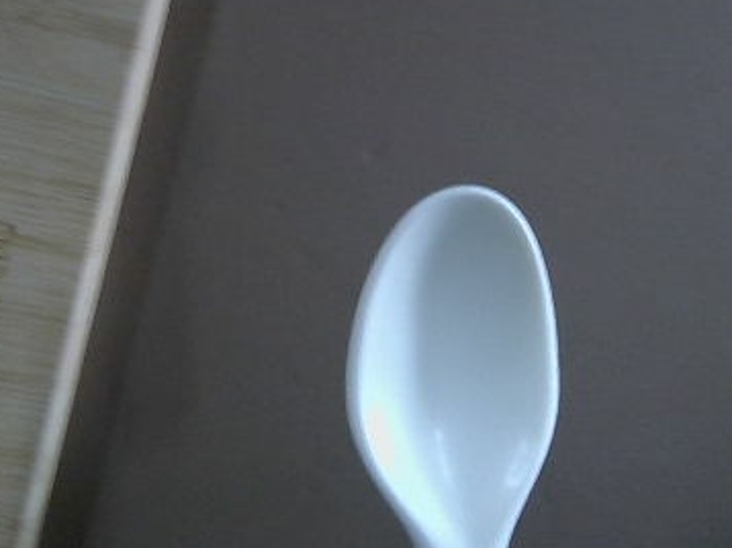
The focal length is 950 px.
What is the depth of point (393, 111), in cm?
27.6
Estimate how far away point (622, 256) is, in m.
0.290
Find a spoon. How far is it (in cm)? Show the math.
Location: (450, 375)
Endpoints: (350, 424), (553, 424)
Size in the image = 553 - 350 = 203 px
Actual size ~ 3.3 cm
Distance = focal length * actual size / size in the image = 950 * 3.3 / 203 = 15.4 cm
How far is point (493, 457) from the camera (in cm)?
15.4
